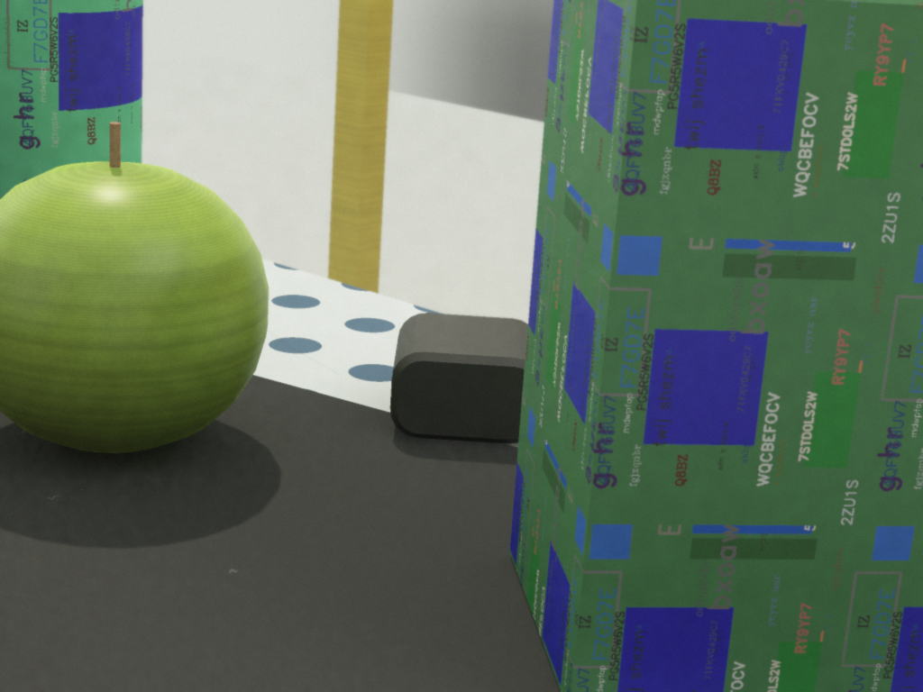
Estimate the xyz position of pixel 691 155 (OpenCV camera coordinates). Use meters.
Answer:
(0.037, -0.030, 0.268)

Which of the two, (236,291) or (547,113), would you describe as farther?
(236,291)

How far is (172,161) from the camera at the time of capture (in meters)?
4.76

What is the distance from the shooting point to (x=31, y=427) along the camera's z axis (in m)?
0.39

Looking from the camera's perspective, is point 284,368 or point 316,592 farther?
point 284,368

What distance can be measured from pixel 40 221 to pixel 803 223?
17.8 cm

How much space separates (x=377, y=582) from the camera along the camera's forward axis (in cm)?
34.5

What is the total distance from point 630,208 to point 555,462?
63 millimetres

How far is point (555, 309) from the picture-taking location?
317 mm

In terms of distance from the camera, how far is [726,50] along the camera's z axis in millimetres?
264

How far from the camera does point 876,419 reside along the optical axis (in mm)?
287

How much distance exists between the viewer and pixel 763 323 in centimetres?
27.9

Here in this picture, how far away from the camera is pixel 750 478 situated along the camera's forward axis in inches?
11.32

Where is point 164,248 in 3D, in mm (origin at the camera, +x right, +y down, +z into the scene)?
(-65, -22, 372)

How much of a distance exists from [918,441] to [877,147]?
2.07 inches

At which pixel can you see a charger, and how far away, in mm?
(459, 377), 418 mm

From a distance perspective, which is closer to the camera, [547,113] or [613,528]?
[613,528]

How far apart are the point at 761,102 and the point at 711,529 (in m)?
0.07
